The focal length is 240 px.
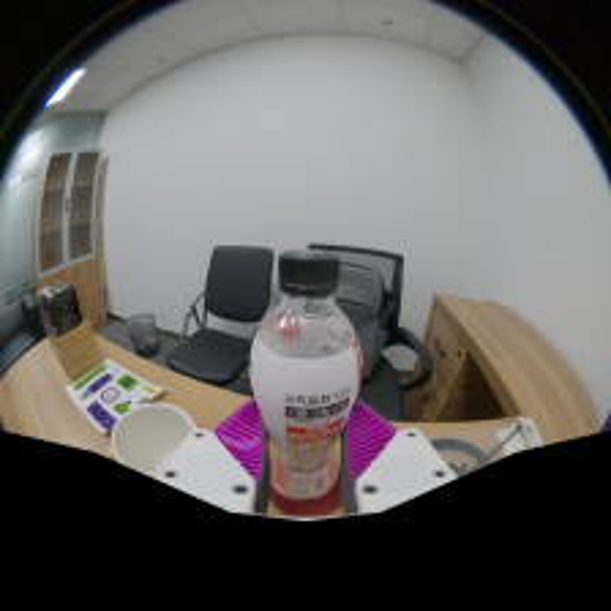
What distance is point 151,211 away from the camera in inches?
57.23

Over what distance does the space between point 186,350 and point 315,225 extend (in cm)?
95.1

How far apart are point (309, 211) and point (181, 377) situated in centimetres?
114.7

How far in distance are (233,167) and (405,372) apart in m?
1.760

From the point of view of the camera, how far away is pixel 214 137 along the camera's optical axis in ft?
3.949

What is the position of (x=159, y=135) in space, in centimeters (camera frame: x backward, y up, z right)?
(-123.3, 136.0, -117.3)

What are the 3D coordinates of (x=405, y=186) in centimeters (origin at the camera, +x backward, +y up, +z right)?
(-111.9, 65.0, 54.6)

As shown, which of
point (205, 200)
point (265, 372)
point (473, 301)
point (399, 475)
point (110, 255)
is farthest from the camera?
point (110, 255)

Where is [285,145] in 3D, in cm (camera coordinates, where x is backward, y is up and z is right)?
(-116.5, 92.7, -12.2)

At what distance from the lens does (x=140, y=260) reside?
161.1 centimetres

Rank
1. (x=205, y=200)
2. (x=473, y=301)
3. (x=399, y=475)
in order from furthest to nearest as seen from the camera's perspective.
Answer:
(x=205, y=200) > (x=473, y=301) > (x=399, y=475)

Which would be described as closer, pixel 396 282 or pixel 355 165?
pixel 396 282

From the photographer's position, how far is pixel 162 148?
4.173 ft

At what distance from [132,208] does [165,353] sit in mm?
1254

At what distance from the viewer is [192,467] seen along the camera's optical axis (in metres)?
0.067

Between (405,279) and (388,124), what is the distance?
93.9 centimetres

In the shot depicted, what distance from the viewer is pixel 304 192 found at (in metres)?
1.241

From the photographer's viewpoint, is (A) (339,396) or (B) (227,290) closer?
(A) (339,396)

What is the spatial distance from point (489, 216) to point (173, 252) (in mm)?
2139

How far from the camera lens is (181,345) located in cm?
107.6

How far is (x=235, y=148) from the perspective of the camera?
1.212 meters

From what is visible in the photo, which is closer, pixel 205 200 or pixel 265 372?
pixel 265 372

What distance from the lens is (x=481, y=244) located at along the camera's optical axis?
1104 millimetres
